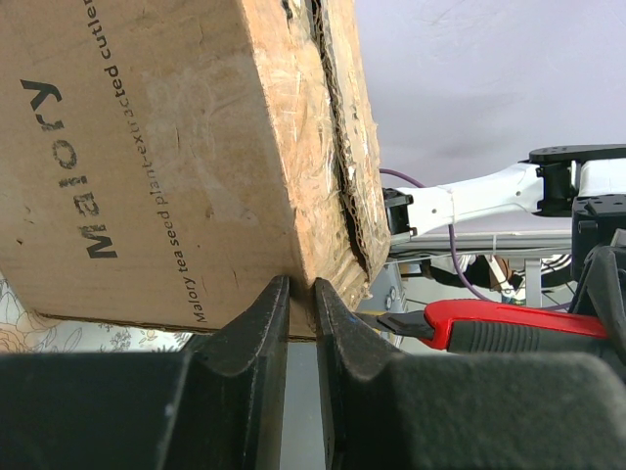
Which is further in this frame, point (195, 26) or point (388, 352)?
point (195, 26)

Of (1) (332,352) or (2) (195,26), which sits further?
(2) (195,26)

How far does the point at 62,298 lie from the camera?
219 mm

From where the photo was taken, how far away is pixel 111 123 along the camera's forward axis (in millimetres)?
140

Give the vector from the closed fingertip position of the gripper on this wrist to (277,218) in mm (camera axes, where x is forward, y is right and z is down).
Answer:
(-18, -8, -25)

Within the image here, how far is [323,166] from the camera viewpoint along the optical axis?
0.494ft

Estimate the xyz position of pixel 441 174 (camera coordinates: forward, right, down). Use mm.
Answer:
(778, 277, -130)

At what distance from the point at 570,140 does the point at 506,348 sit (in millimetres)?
621

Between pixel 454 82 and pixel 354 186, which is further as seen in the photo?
pixel 454 82

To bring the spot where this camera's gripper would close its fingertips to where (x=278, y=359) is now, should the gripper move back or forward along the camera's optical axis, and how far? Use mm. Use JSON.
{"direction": "back", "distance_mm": 55}

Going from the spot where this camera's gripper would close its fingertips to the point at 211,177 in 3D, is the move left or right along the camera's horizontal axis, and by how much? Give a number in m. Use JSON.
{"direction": "left", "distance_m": 0.031}

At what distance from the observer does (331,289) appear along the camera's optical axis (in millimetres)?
127

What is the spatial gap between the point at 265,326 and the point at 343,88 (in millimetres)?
115

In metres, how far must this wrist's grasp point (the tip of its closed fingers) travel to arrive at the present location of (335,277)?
0.02

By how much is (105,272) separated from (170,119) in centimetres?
9.7

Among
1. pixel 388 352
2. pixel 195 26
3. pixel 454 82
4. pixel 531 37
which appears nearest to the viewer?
pixel 388 352

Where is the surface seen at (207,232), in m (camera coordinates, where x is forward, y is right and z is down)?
(0.147, -0.037, -0.002)

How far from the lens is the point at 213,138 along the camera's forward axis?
0.13 metres

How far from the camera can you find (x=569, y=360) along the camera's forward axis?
34 mm

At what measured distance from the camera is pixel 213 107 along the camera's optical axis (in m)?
0.12

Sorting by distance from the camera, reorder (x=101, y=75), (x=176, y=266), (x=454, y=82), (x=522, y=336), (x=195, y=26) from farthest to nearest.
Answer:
(x=454, y=82)
(x=522, y=336)
(x=176, y=266)
(x=101, y=75)
(x=195, y=26)

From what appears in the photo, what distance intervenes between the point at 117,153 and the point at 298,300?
0.09 m

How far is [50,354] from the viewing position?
3.4 centimetres

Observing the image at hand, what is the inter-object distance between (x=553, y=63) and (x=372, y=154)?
1.938ft

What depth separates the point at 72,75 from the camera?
0.452ft

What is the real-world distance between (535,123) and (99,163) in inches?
28.42

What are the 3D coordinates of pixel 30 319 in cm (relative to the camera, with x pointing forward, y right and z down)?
(25.0, -18.1, 5.3)
